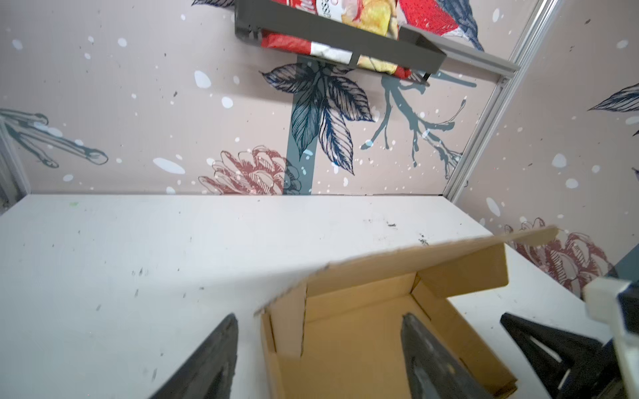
how far to strafe and how far to raise or lower to aim at the box near (331, 325)
1. 20 mm left; 230 mm up
2. 20 mm left; 230 mm down
3. 20 mm right; 230 mm down
4. 20 mm right; 230 mm up

3. 20 mm right; 230 mm down

What depth does the camera see the box near (331, 325) at?
1. 191 mm
2. 340 mm

2. 340 mm

